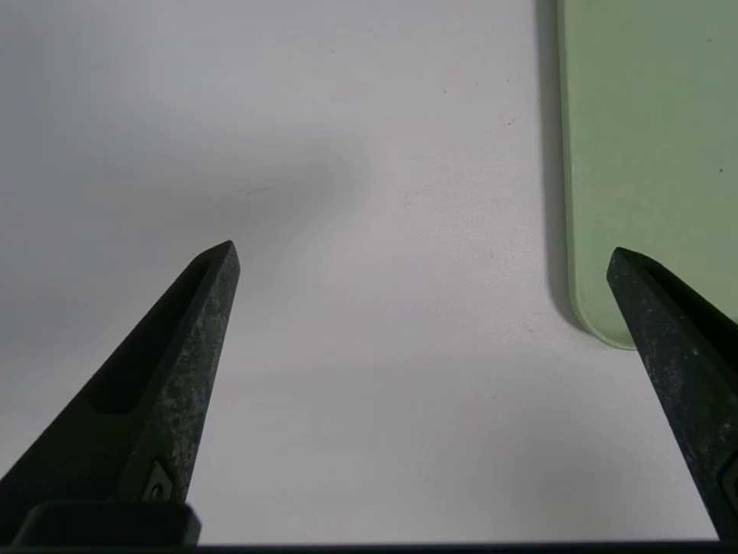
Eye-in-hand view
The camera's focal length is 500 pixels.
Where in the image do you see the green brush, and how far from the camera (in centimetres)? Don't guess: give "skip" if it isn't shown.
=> skip
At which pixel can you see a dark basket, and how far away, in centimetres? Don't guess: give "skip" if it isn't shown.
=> skip
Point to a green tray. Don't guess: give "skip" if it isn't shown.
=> x=701, y=154
